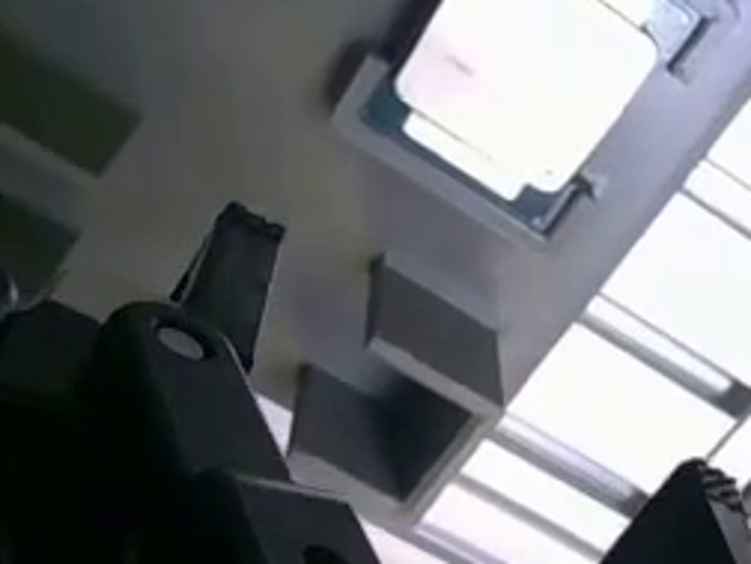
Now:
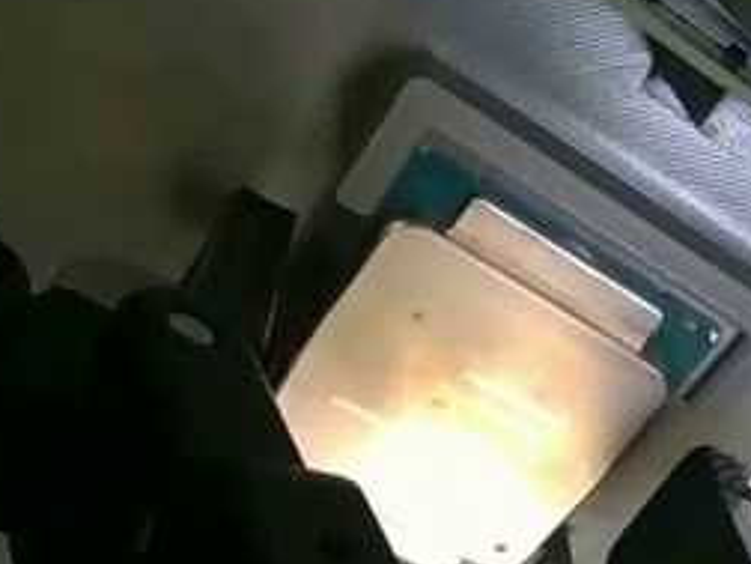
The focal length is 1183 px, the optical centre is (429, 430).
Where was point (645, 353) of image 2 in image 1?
[644, 29]
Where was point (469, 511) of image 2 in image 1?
[530, 142]
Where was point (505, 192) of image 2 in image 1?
out of view
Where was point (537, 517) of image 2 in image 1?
[574, 147]
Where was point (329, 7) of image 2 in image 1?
out of view
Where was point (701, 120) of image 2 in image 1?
out of view
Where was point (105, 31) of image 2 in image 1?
out of view
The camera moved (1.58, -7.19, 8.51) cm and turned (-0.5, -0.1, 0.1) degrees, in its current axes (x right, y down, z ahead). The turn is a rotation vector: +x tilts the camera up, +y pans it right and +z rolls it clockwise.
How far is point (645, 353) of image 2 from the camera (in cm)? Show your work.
Match in image 1: (644, 29)
Lens distortion: small
With the camera's turn undone = (644, 29) rotated by (0.5, 0.1, -0.1) degrees = (646, 17)
Shift in y = 17 - 353 = -336 px
Pixels from centre = 17 - 430 = -413 px
Depth = (focal length · move down - pixels from centre · move ahead) / shift = (1183 · (-7.19) - (-413) · 8.51) / (-336) = (-8505.77 - (-3514.63)) / (-336) = -4991.14 / (-336) = 14.9 cm
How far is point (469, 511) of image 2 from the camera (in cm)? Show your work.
Match in image 1: (530, 142)
Lens distortion: small
With the camera's turn undone = (530, 142) rotated by (0.5, 0.1, -0.1) degrees = (532, 131)
Shift in y = 131 - 511 = -380 px
Pixels from centre = 131 - 430 = -299 px
Depth = (focal length · move down - pixels from centre · move ahead) / shift = (1183 · (-7.19) - (-299) · 8.51) / (-380) = (-8505.77 - (-2544.49)) / (-380) = -5961.28 / (-380) = 15.7 cm
